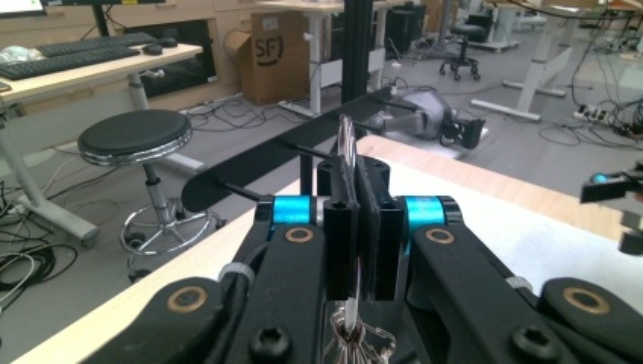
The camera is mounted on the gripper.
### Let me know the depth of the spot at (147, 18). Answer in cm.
I'd say 209.6 centimeters.

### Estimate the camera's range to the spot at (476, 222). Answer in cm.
I'd say 45.4 centimeters.

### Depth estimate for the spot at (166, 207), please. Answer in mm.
Close to 1189 millimeters.

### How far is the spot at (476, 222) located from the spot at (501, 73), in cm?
That's roughly 342.7 centimeters.

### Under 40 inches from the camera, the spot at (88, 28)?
no

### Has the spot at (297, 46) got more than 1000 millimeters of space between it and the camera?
yes

